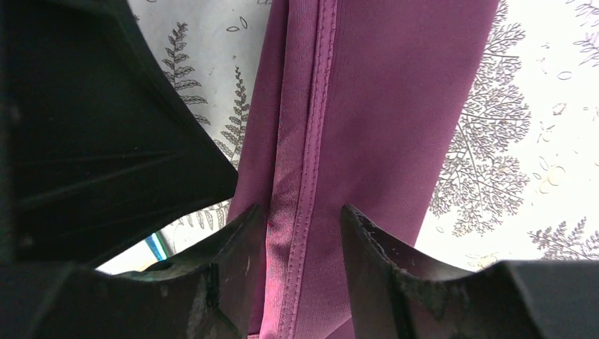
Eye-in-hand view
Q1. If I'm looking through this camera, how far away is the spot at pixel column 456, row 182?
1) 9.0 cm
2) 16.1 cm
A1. 2)

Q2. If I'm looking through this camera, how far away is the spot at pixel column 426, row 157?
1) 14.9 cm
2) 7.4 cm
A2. 1)

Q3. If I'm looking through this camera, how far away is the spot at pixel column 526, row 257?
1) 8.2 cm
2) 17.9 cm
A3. 2)

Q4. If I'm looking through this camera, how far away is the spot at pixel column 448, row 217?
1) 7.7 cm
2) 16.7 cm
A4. 2)

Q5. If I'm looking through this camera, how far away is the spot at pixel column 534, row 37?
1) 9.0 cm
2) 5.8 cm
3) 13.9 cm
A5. 3)

